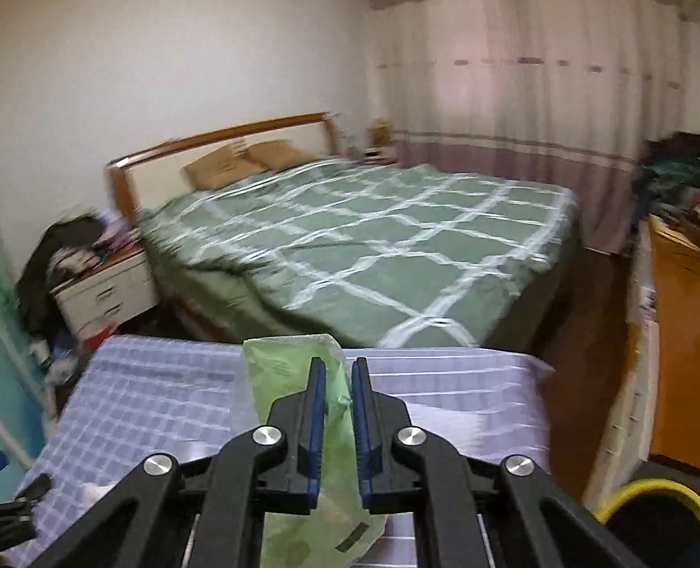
Relative to the camera, the surface at (282, 441) sits at a depth of 0.07 meters.
Looking through the camera, the surface at (353, 94) is about 3.02 meters away.
Looking at the surface at (505, 78) and the surface at (131, 300), what sits nearer the lens is the surface at (131, 300).
Of the surface at (516, 54) and the surface at (428, 462), the shallower in depth is the surface at (428, 462).
The distance between the lens and the surface at (286, 26) is 2.28 meters.
